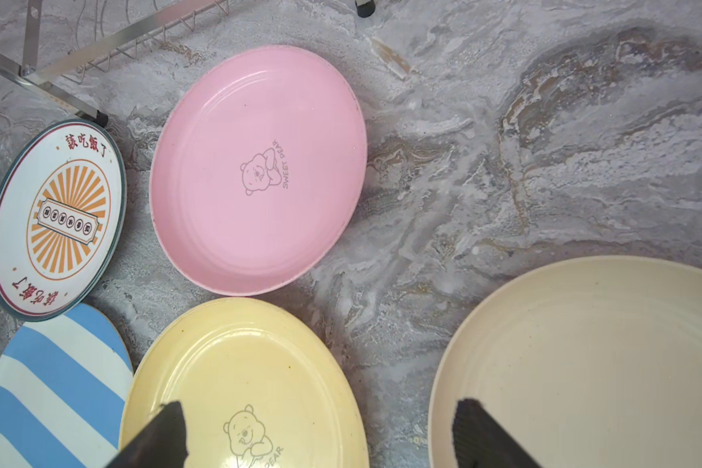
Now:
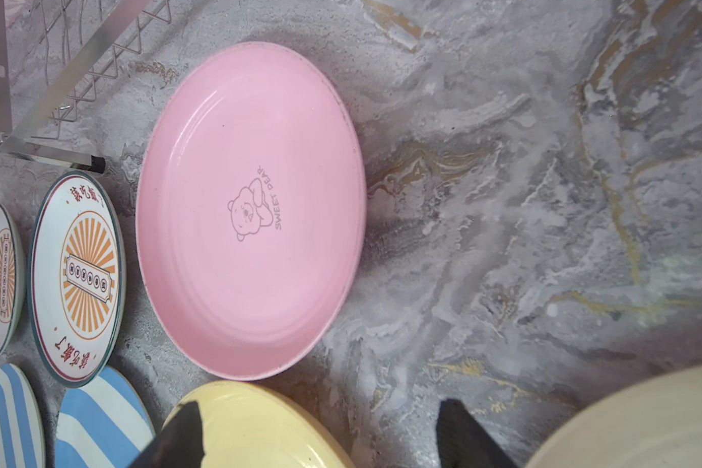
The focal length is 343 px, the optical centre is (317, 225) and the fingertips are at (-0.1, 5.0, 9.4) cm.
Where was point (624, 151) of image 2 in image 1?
[521, 158]
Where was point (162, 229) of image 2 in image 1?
[172, 179]
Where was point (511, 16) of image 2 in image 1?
[466, 72]
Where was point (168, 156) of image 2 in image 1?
[191, 120]
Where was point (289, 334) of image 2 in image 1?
[284, 267]
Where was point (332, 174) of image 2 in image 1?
[337, 151]
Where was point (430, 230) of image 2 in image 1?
[402, 197]
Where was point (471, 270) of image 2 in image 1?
[428, 225]
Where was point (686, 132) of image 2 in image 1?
[551, 152]
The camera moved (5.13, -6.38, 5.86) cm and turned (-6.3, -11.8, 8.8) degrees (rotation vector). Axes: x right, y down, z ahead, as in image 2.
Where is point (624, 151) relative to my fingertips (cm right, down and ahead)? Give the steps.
Match in image 1: (521, 158)
Lens distortion: small
Corrected for the turn = (521, 158) rotated by (6.3, 11.8, -8.8) degrees = (623, 60)
Disparity in y = 60 - 151 = -91 px
Pixels from centre = 60 - 225 = -165 px
Depth = (focal length * move down - pixels from centre * move ahead) / disparity = (343 * (-6.38) - (-165) * 5.86) / (-91) = (-2188.34 - (-966.9)) / (-91) = -1221.44 / (-91) = 13.4 cm
Right of the camera ~ 12.0 cm
Down from the camera ~ -2.7 cm
Offset = (right, down, depth) - fingertips = (12.0, -2.7, 13.4) - (-0.1, 5.0, 9.4) = (12.1, -7.7, 4.0) cm
Between the fingers? no
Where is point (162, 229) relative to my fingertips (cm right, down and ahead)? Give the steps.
Match in image 1: (172, 179)
Lens distortion: small
Corrected for the turn = (172, 179) rotated by (6.3, 11.8, -8.8) degrees = (240, 161)
Disparity in x = 240 - 162 = 78 px
Pixels from centre = 240 - 317 = -77 px
Depth = (focal length * move right - pixels from centre * move ahead) / disparity = (343 * 5.13 - (-77) * 5.86) / 78 = (1759.59 - (-451.22)) / 78 = 2210.81 / 78 = 28.3 cm
Right of the camera = (x - centre x) * depth / focal length = (162 - 317) * 28.3 / 343 = -12.8 cm
Down from the camera = (y - centre y) * depth / focal length = (229 - 225) * 28.3 / 343 = 0.3 cm
Offset = (right, down, depth) - fingertips = (-12.8, 0.3, 28.3) - (-0.1, 5.0, 9.4) = (-12.7, -4.7, 18.9) cm
Between the fingers? no
